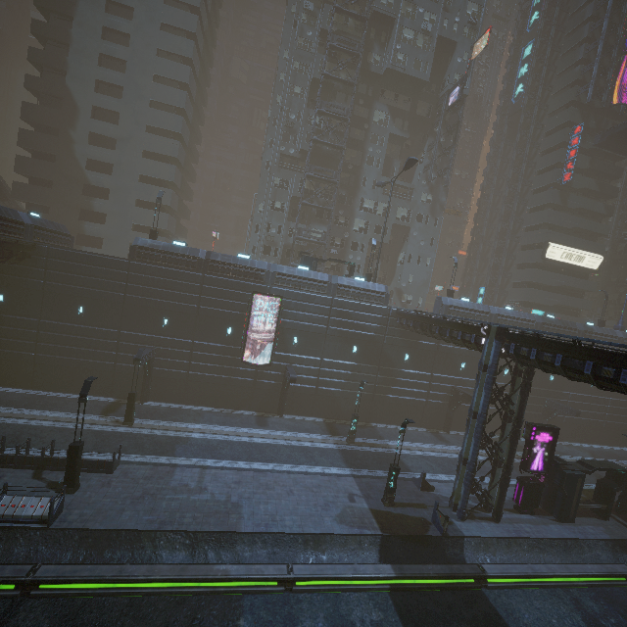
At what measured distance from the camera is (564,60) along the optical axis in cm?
4841

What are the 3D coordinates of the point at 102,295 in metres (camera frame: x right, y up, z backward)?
(-17.66, 1.52, -26.22)

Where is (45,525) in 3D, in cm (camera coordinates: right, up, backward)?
(-1161, -919, -1358)

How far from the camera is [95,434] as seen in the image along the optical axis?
21203mm

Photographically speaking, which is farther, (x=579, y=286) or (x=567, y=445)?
(x=579, y=286)

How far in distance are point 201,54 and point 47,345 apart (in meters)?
41.3

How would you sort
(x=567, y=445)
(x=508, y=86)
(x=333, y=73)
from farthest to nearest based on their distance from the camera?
(x=508, y=86) → (x=333, y=73) → (x=567, y=445)

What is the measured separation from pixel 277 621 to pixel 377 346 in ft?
73.8

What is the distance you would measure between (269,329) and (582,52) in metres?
60.9

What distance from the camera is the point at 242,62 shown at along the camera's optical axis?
223ft

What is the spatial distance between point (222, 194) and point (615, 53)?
2721 inches

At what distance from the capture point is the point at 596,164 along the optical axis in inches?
1881

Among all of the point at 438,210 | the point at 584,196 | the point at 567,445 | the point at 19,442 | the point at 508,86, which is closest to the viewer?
the point at 19,442

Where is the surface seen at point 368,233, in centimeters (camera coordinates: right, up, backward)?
(791, 1141, -4478)

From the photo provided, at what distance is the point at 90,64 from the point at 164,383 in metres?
38.4

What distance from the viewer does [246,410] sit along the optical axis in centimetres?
2953

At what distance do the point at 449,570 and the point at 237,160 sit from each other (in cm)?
7696

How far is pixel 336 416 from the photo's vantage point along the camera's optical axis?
103 feet

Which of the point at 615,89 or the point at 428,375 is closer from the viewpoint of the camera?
the point at 428,375

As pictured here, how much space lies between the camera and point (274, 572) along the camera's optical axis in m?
13.7

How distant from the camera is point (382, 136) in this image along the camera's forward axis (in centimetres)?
4391

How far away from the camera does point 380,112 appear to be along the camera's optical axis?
4356cm
